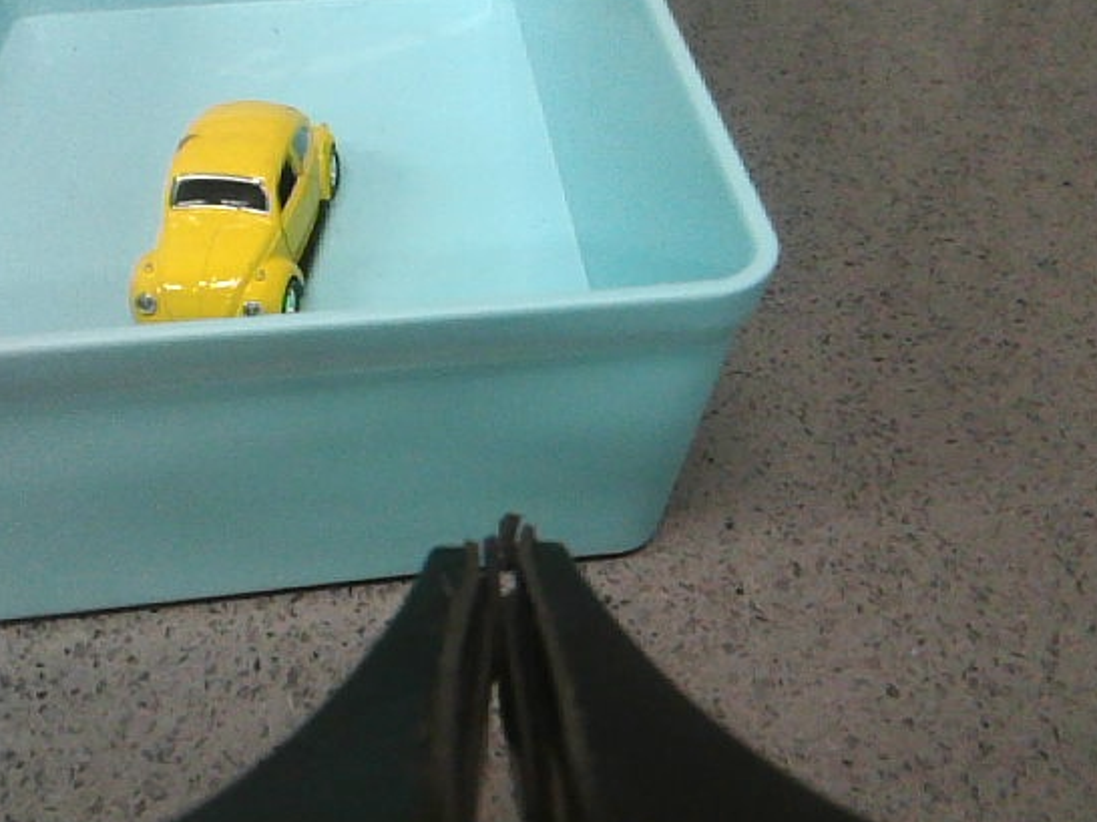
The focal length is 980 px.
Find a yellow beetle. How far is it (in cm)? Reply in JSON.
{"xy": [256, 169], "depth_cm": 29.8}
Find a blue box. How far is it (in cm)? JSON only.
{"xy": [545, 260], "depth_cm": 33.1}
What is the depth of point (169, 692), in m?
0.232
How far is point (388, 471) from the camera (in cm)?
20.8
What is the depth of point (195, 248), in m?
0.290
